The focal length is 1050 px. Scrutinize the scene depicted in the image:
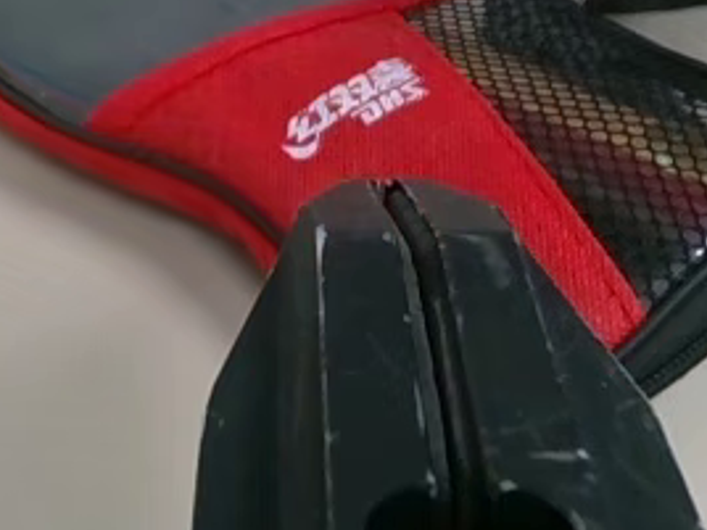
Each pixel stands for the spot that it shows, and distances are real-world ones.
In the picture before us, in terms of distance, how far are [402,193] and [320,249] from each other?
1.4cm

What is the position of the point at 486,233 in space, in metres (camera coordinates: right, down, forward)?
(0.010, -0.003, 0.080)

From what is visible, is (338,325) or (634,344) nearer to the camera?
(338,325)

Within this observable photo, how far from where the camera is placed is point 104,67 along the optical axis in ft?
0.816

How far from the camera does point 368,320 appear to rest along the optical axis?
7.0cm

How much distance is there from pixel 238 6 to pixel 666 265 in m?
0.124

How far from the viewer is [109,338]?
0.726 ft

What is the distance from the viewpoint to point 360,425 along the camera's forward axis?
0.209 ft

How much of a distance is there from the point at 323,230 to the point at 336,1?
20.2 cm

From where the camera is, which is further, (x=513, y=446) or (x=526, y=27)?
(x=526, y=27)

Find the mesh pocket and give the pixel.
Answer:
[615, 135]

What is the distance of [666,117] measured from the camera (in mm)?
248

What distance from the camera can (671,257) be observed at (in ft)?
0.718

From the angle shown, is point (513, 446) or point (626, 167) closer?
point (513, 446)

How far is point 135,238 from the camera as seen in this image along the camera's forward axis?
23.9cm

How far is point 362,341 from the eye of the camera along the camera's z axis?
6.8 cm

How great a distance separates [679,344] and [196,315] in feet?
0.329

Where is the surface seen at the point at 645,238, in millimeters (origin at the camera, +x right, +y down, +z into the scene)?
(60, -6, 221)
